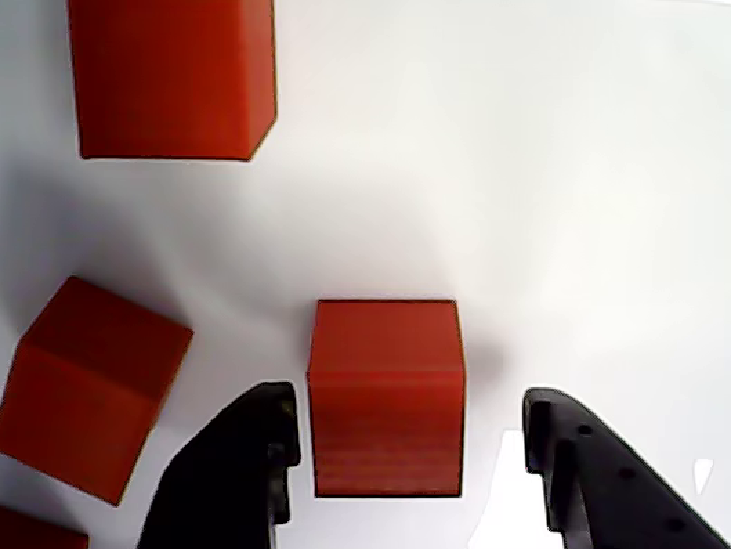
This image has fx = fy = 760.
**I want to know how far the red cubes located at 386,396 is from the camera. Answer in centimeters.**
9.2 centimetres

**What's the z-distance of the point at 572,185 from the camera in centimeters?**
9.9 centimetres

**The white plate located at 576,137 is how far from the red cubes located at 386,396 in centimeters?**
4.2 centimetres

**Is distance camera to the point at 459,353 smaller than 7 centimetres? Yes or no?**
no

